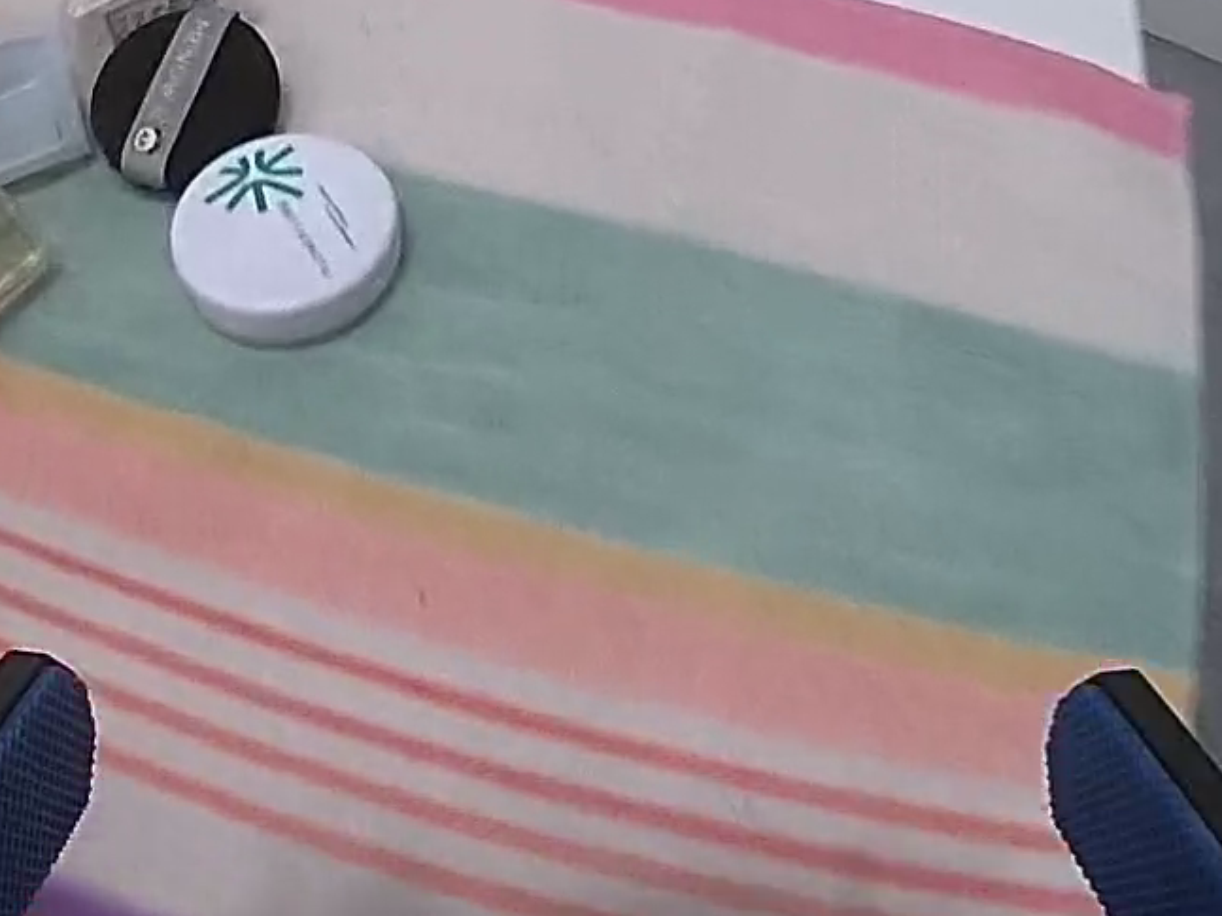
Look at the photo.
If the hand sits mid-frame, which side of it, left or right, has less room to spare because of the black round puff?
Left
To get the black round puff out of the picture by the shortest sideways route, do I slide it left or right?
Left
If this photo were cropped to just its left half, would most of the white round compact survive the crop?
Yes
